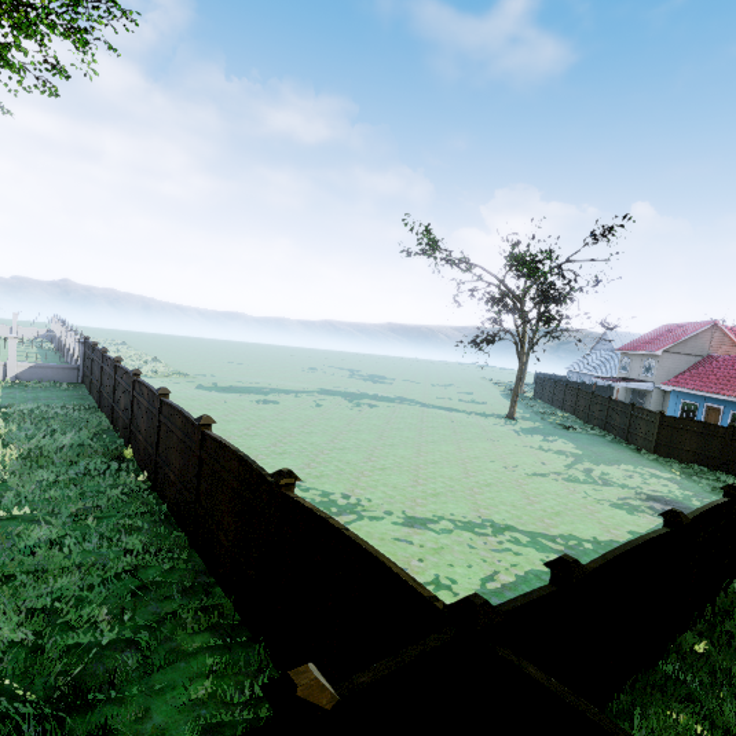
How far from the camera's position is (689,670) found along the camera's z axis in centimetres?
615

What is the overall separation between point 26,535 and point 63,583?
1.78 m

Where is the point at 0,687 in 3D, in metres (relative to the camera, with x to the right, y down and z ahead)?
(-4.12, 3.61, 5.07)

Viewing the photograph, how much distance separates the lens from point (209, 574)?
25.4 feet

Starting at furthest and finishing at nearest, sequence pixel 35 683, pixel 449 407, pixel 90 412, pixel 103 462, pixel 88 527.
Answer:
pixel 449 407 → pixel 90 412 → pixel 103 462 → pixel 88 527 → pixel 35 683

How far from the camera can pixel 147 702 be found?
506 centimetres

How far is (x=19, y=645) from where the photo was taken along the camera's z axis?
226 inches

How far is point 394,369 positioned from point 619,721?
64231 millimetres

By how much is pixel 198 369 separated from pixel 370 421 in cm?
2151

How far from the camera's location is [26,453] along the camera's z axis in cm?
1277

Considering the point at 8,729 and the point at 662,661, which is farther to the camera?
the point at 662,661

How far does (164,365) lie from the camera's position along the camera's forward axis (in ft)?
123

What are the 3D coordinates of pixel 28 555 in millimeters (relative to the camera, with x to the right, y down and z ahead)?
(-5763, 3206, 7708)

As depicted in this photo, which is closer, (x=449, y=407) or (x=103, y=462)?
(x=103, y=462)

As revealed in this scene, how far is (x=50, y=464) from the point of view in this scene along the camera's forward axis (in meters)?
11.7

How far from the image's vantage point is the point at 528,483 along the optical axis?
15.3 metres

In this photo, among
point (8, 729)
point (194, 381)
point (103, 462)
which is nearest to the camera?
point (8, 729)

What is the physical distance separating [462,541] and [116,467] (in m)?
9.42

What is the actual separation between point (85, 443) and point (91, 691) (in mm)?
10785

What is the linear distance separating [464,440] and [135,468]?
14.2 m

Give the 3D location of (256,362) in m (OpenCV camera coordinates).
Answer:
(-12.78, -0.53, 51.89)

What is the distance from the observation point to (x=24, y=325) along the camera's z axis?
211 feet

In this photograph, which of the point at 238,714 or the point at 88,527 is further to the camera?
the point at 88,527
